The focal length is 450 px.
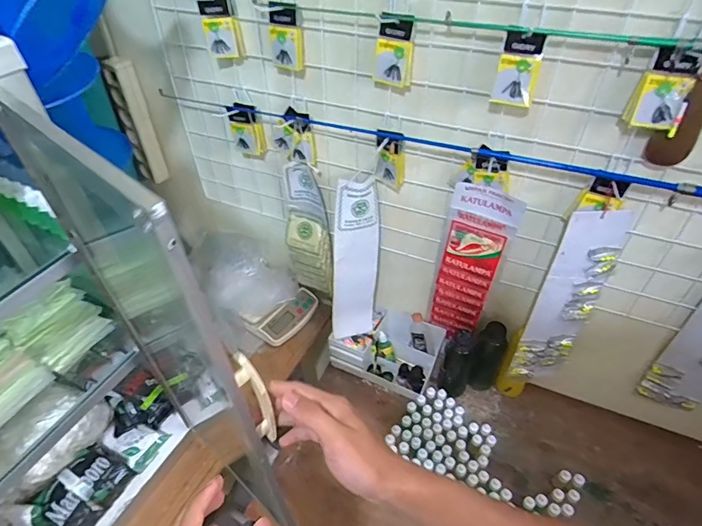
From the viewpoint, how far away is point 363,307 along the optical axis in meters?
0.964

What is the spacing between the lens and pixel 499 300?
0.866 metres

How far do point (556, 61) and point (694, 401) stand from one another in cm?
67.3

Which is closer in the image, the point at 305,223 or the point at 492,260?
the point at 492,260

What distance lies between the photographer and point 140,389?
0.769 m

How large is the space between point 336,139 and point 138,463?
65.1cm

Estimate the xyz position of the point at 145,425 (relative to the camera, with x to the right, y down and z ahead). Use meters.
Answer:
(-0.364, 0.288, 0.791)

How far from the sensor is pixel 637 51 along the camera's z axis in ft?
1.659

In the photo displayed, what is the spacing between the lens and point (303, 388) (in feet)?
1.427

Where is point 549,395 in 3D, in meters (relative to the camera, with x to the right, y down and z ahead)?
(0.431, 0.288, 0.969)

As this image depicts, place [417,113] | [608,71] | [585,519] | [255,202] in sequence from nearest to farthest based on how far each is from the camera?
[608,71] → [417,113] → [585,519] → [255,202]

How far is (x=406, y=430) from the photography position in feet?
2.892

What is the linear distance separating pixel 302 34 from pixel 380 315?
61.4 centimetres

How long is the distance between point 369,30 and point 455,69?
0.448ft

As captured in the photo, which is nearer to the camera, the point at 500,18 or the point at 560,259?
the point at 500,18

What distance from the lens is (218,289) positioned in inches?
39.46

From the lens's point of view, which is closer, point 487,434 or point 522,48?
point 522,48

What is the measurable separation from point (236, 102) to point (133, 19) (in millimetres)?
229

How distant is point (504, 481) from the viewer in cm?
83.4

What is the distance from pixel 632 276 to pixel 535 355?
228mm

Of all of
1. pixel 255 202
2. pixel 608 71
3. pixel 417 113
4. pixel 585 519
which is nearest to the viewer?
pixel 608 71

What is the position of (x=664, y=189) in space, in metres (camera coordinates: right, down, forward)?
(0.416, -0.097, 0.592)

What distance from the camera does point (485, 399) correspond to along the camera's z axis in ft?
3.147
